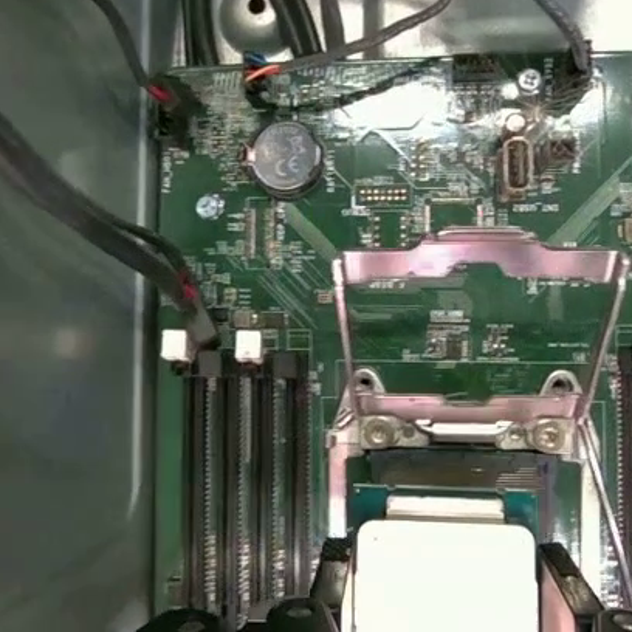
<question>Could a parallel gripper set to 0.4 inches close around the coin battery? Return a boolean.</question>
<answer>false</answer>
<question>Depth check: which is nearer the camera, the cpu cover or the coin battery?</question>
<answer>cpu cover</answer>
